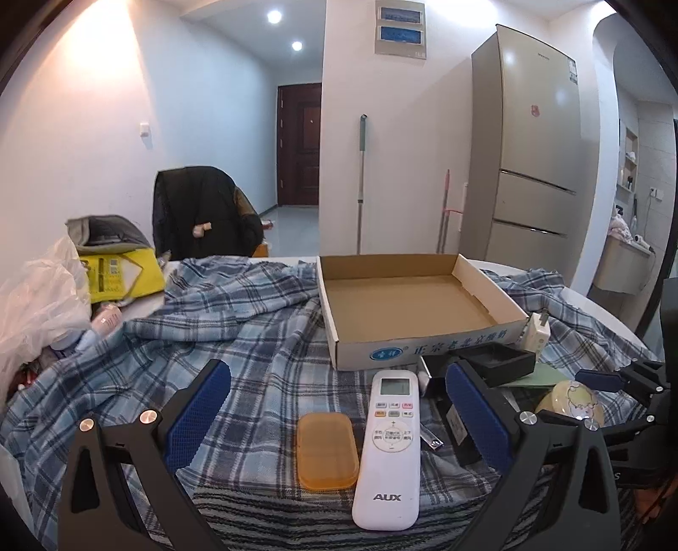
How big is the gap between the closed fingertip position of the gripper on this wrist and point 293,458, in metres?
0.099

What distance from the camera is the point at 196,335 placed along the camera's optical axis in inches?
9.83

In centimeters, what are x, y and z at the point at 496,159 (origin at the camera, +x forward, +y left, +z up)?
(97.8, -76.0, 61.0)

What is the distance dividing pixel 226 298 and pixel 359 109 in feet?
4.895

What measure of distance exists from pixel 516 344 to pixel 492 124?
1247 millimetres

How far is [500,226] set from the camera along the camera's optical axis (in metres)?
1.066

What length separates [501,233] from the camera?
1082 millimetres

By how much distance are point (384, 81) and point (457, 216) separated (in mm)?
984

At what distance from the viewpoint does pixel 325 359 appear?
10.10 inches

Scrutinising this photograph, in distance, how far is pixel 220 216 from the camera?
1.237m

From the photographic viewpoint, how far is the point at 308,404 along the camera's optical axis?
207 millimetres

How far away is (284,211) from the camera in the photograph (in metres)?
3.992

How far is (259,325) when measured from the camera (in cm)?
30.4

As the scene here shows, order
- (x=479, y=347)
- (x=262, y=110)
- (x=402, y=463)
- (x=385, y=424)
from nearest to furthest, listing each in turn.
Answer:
1. (x=402, y=463)
2. (x=385, y=424)
3. (x=479, y=347)
4. (x=262, y=110)

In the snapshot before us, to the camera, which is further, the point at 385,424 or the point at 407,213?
the point at 407,213

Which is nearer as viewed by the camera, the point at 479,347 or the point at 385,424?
the point at 385,424

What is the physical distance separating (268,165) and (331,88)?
2.684 m

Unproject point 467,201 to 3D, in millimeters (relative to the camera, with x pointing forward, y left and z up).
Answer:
(1432, -809, 535)

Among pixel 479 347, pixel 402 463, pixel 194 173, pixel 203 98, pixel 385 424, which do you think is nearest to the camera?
pixel 402 463

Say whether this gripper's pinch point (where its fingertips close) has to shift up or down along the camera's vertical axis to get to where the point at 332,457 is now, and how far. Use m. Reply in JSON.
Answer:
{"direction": "down", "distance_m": 0.080}

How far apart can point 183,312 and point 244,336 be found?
8.9 cm

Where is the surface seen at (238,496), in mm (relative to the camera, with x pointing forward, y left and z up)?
(115, 63, -132)

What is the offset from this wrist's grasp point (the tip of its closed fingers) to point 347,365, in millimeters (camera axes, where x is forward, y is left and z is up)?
(102, -9, -38)

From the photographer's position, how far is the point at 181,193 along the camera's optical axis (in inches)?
44.01

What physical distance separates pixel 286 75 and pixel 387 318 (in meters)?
4.586

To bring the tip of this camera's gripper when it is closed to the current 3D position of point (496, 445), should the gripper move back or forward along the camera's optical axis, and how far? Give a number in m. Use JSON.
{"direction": "back", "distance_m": 0.073}

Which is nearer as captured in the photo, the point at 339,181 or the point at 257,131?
the point at 339,181
